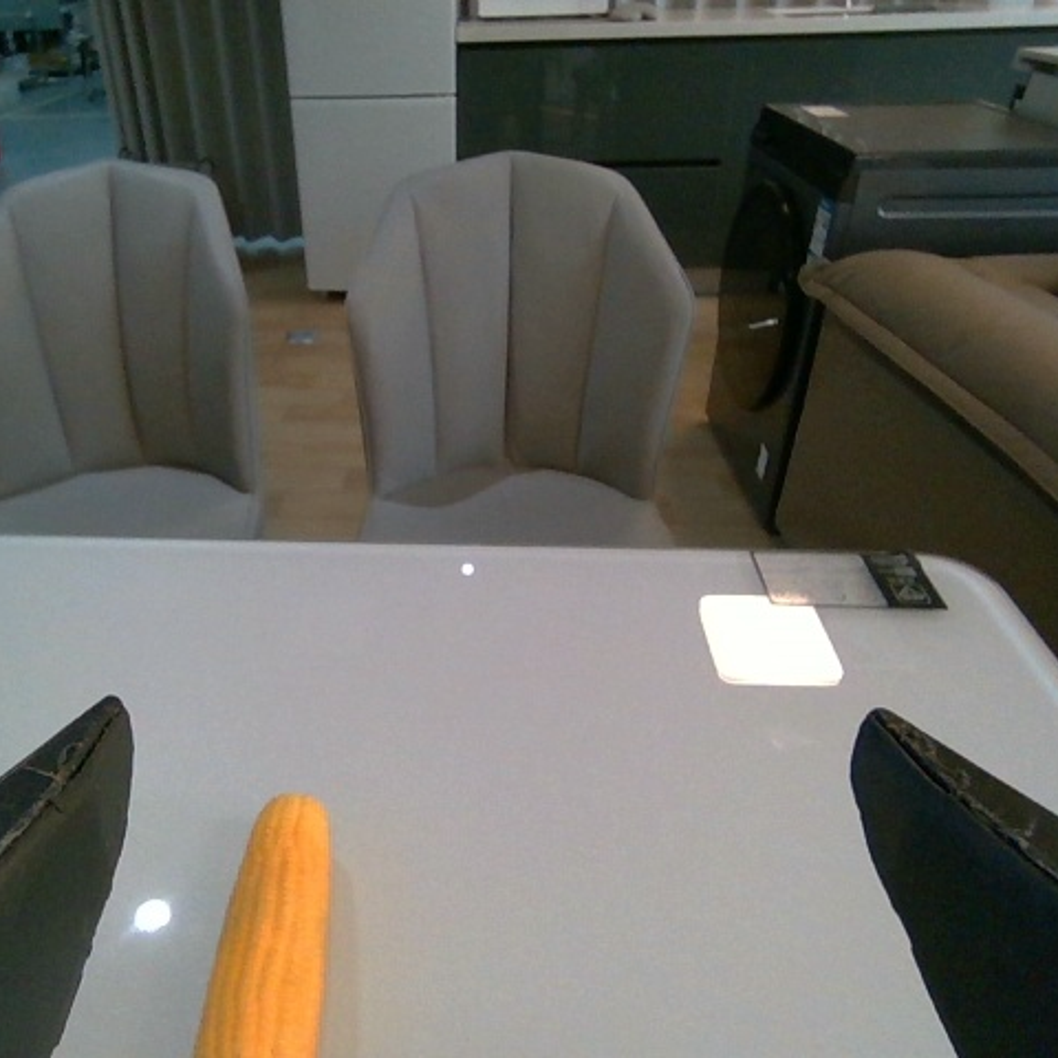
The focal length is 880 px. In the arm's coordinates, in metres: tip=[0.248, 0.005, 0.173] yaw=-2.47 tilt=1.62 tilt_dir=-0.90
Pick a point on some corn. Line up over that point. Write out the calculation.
Corn: at (270, 937)
Where the gripper would land: below the image
Offset right in the image ≈ -0.083 m
Offset up in the image ≈ 0.182 m
Image right, in the arm's axes = (cos(yaw), sin(yaw)) = (cos(-2.47), sin(-2.47)) = (-0.783, -0.622)
Image up, in the arm's axes = (-sin(yaw), cos(yaw)) = (0.622, -0.783)
Move = offset right * image right + offset up * image up = -0.083 * (-0.783, -0.622) + 0.182 * (0.622, -0.783) = (0.178, -0.091) m
Target = tip + move = (0.248, 0.005) + (0.178, -0.091) = (0.426, -0.086) m
Distance to move = sqrt(0.178^2 + (-0.091)^2) = 0.200 m
Lined up already (within 0.02 m)? 0.200 >= 0.02, so no
